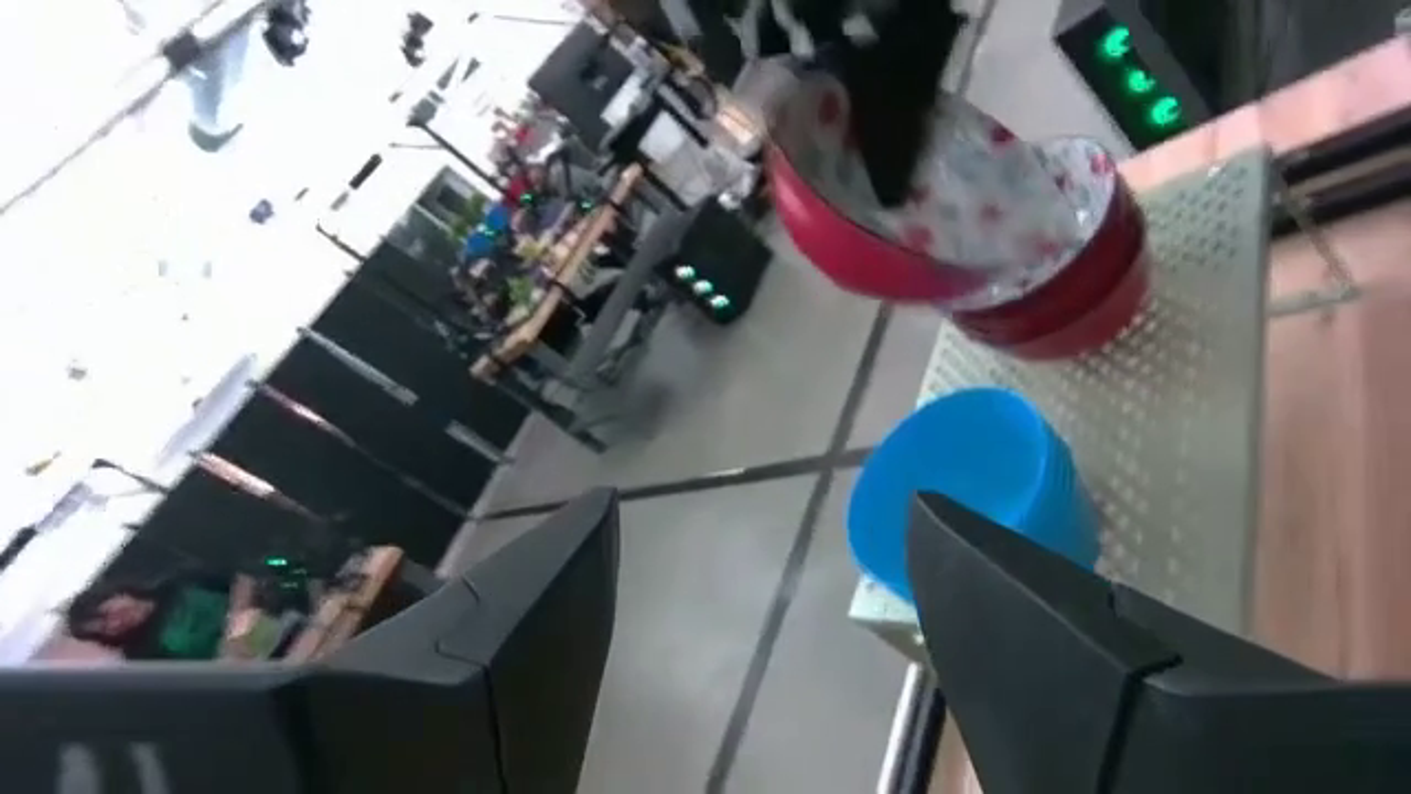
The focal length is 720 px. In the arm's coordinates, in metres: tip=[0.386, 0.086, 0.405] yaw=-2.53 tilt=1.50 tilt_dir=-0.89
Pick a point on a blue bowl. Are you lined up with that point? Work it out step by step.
Blue bowl: at (977, 451)
Spot straight below the gripper: below the image
Gap right in the image ≈ 0.007 m
Gap up in the image ≈ 0.265 m
Image right, in the arm's axes = (cos(yaw), sin(yaw)) = (cos(-2.53), sin(-2.53)) = (-0.819, -0.574)
Image up, in the arm's axes = (-sin(yaw), cos(yaw)) = (0.574, -0.819)
Move = gap right · image right + gap up · image up = 0.007 · (-0.819, -0.574) + 0.265 · (0.574, -0.819) = (0.146, -0.221) m
New position = tip + move = (0.386, 0.086) + (0.146, -0.221) = (0.532, -0.135) m
Distance to move = √(0.146² + (-0.221)²) = 0.265 m
Lined up (within 0.02 m)? 0.265 ≥ 0.02, so no
